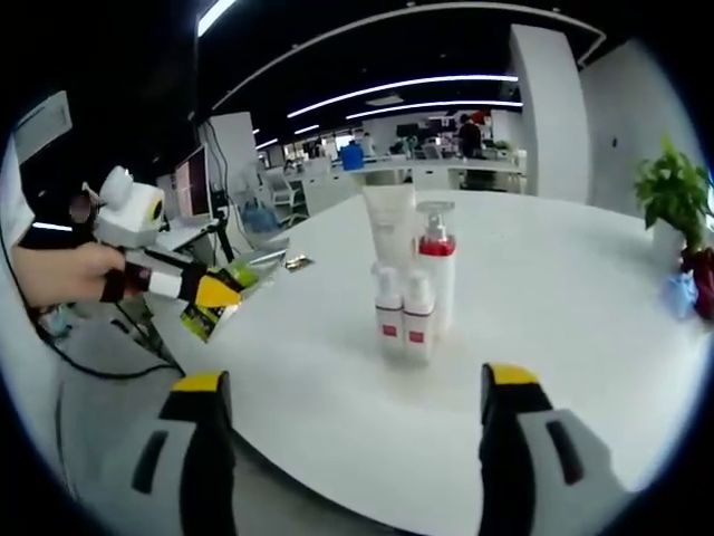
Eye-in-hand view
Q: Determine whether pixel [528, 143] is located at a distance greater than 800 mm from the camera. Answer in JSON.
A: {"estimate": true}
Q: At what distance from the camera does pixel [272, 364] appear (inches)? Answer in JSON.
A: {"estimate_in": 11.0}
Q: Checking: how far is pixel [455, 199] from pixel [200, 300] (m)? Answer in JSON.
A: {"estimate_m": 0.947}
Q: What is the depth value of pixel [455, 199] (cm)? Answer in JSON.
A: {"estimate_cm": 88.0}
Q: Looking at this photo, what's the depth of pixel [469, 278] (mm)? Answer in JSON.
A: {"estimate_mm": 380}
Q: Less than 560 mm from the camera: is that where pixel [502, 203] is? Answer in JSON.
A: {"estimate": false}
